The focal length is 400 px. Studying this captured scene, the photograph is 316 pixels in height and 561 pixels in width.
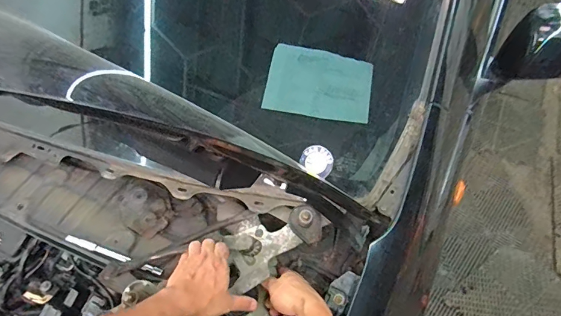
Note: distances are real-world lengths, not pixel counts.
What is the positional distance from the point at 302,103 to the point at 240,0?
167.3 centimetres

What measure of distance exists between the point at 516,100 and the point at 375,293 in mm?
1854

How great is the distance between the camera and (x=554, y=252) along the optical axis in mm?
1609

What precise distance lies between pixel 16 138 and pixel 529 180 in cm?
195.8

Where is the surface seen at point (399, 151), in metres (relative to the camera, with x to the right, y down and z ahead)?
(0.210, -0.011, 0.697)

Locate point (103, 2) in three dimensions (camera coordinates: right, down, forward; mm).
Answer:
(-1030, -905, 2339)

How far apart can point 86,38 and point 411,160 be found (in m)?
2.33

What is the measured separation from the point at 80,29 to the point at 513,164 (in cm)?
235.1

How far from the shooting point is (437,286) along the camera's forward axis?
1531 mm

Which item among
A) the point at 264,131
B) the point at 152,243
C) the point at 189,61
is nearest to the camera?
the point at 152,243

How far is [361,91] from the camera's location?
32.29 inches

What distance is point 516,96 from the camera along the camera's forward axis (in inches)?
82.18

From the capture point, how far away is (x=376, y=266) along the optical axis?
2.150ft

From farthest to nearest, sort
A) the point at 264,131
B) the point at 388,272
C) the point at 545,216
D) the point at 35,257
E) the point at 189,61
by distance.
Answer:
1. the point at 189,61
2. the point at 545,216
3. the point at 264,131
4. the point at 35,257
5. the point at 388,272

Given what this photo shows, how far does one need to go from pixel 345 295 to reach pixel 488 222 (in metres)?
1.31

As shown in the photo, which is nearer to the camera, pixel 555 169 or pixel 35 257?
pixel 35 257

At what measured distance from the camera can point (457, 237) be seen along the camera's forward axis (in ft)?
5.38

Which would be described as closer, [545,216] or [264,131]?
[264,131]

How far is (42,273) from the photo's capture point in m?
0.88

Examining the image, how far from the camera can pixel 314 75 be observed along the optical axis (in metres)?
0.84

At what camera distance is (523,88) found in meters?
2.13

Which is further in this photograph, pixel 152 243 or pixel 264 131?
pixel 264 131

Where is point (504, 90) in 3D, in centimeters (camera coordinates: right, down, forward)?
(120.2, -36.0, 211.5)
